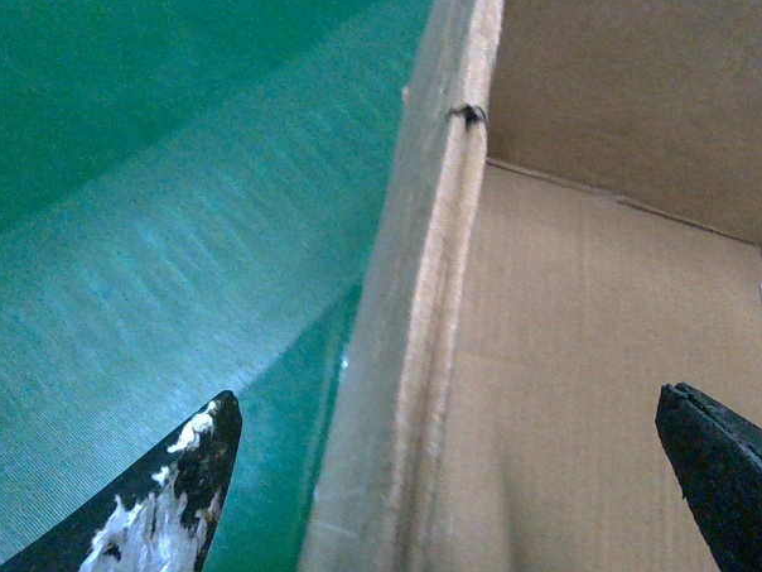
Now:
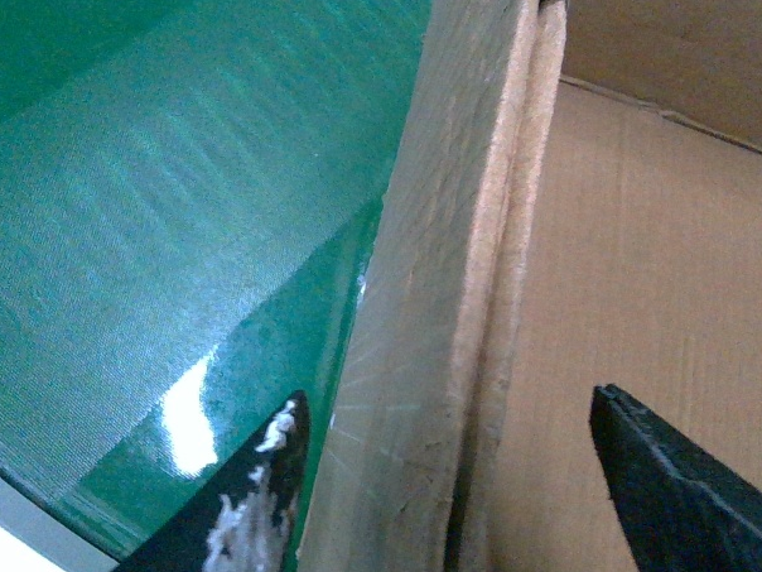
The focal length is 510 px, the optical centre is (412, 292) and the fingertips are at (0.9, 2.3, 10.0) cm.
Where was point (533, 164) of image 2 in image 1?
[461, 243]
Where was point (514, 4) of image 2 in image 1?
[446, 126]
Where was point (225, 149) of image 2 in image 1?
[222, 241]
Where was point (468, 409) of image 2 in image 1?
[412, 434]
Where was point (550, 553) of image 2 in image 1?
out of view
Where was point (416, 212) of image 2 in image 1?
[384, 288]
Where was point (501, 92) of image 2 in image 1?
[437, 191]
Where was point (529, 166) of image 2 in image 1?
[459, 244]
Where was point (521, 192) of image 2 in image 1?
[453, 265]
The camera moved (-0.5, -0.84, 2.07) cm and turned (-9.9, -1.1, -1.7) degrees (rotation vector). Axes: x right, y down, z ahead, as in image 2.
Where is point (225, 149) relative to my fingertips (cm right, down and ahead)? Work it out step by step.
Match in image 1: (222, 241)
Lens distortion: small
Without the rotation = (222, 241) rotated by (9.9, 1.1, 1.7) degrees = (230, 144)
Parallax in x = 230 - 225 = 5 px, too small to triangulate
Depth by eye ~ 27.8 cm
Right of the camera = (x - centre x) * depth / focal length = (225 - 412) * 27.8 / 510 = -10.2 cm
Down from the camera = (y - centre y) * depth / focal length = (149 - 292) * 27.8 / 510 = -7.8 cm
Offset = (right, down, depth) - fingertips = (-10.2, -7.8, 27.8) - (0.9, 2.3, 10.0) = (-11.1, -10.1, 17.8) cm
If I closed now, would that point be between the fingertips? no
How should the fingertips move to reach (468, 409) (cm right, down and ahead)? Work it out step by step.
Match in image 1: (412, 434)
Lens distortion: small
Without the rotation = (412, 434) rotated by (9.9, 1.1, 1.7) degrees = (419, 343)
Parallax in y = 343 - 409 = -66 px
Pixels from centre = 343 - 292 = 51 px
Depth = (focal length * move down - pixels from centre * move ahead) / parallax = (510 * (-0.84) - 51 * 2.07) / (-66) = (-428.4 - 105.57) / (-66) = -533.97 / (-66) = 8.1 cm
Right of the camera = (x - centre x) * depth / focal length = (468 - 412) * 8.1 / 510 = 0.9 cm
Down from the camera = (y - centre y) * depth / focal length = (409 - 292) * 8.1 / 510 = 1.9 cm
Offset = (right, down, depth) - fingertips = (0.9, 1.9, 8.1) - (0.9, 2.3, 10.0) = (0.0, -0.4, -1.9) cm
If I closed now, would that point be between the fingertips? maybe
